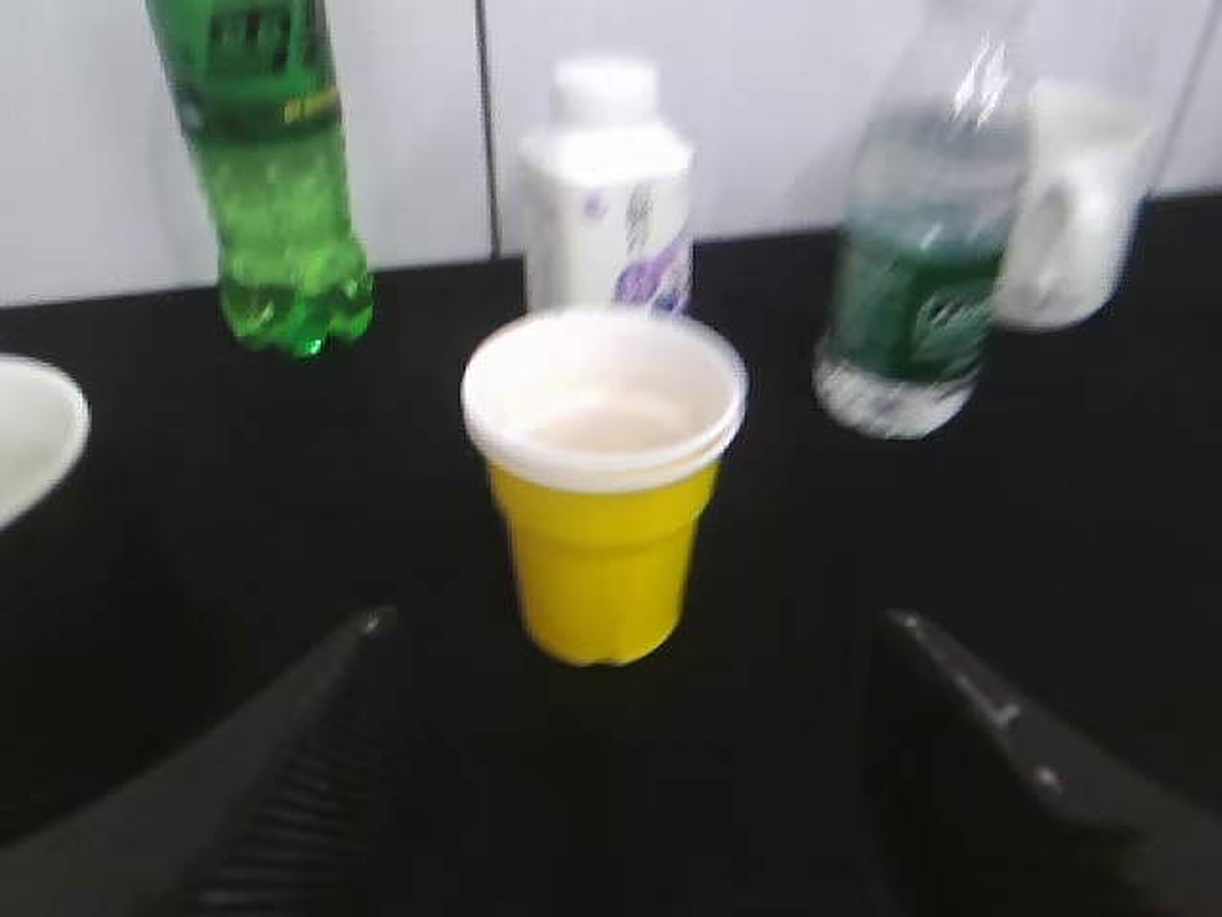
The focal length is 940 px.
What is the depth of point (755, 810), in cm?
22.9
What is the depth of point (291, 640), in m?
0.270
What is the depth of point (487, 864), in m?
0.217
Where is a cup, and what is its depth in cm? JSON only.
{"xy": [604, 488], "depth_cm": 21.9}
